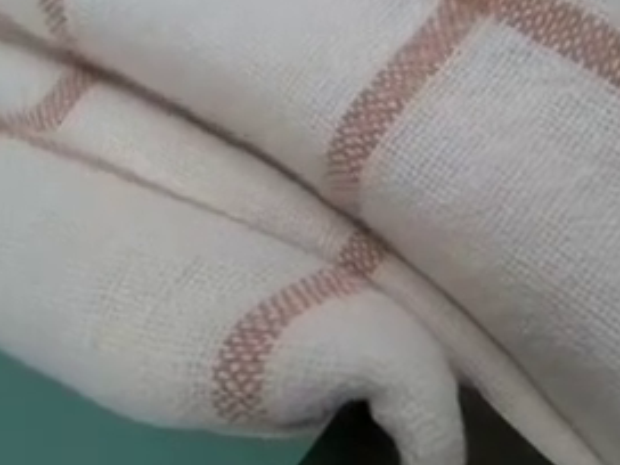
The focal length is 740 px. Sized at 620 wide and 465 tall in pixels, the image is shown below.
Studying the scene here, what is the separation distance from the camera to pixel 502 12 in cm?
13.1

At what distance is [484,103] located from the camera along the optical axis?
0.129 m

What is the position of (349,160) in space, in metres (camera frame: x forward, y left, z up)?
(0.134, -0.007, 0.013)

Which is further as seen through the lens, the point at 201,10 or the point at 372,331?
the point at 201,10

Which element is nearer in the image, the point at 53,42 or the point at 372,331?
the point at 372,331

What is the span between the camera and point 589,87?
4.84 inches

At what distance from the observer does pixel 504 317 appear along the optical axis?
121 mm

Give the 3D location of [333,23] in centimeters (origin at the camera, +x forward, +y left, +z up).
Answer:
(14.1, -0.5, 3.8)

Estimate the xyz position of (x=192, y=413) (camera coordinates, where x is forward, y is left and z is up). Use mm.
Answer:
(109, 18, -27)

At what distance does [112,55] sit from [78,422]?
0.310 feet

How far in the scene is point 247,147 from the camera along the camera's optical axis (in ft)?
0.486

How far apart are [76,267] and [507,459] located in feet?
0.263

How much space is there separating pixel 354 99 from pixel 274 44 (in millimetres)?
20

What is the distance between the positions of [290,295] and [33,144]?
7.0 cm

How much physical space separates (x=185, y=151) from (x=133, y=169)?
0.035 ft

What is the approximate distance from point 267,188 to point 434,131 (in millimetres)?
33

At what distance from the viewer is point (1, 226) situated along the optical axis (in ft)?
0.447

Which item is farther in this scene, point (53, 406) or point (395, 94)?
point (53, 406)

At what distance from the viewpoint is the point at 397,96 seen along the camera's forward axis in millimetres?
133

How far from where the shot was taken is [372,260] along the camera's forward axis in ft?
0.433

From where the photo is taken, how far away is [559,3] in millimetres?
127
